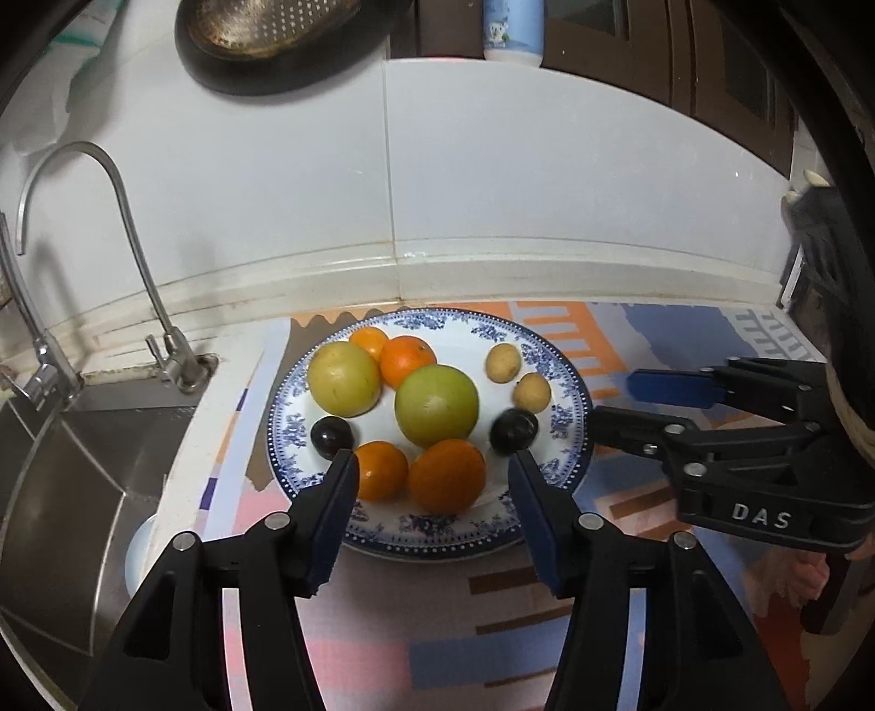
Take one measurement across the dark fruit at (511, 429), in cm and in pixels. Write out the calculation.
Real size: about 3.0 cm
Endpoints: (489, 439), (537, 420)
Size in pixels = sqrt((537 - 489)^2 + (439 - 420)^2) = 52 px
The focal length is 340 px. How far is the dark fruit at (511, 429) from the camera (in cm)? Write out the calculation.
Depth = focal length * real size / size in pixels = 340 * 3.0 / 52 = 19.6 cm
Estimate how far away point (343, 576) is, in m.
0.141
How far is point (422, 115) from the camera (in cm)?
23.2
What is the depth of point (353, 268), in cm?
31.3
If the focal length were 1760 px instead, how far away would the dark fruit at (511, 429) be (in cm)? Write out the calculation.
Depth = focal length * real size / size in pixels = 1760 * 3.0 / 52 = 101.5 cm
